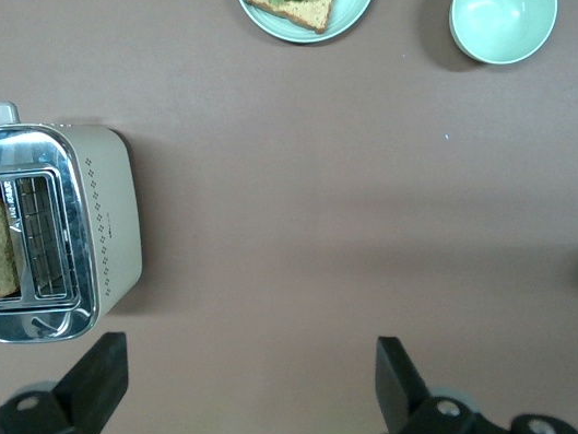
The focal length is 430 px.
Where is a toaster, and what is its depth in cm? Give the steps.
Position in the image: (60, 177)
Opposite edges: (29, 124), (62, 339)
Apparent size = √((62 − 29)² + (339 − 124)²) = 218 px
True size ≈ 24.8 cm
Distance from the camera = focal length × true size ÷ apparent size = 430 × 24.8 ÷ 218 = 48.9 cm
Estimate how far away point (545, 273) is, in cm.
64.6
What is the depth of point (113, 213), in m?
0.538
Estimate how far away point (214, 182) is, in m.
0.632
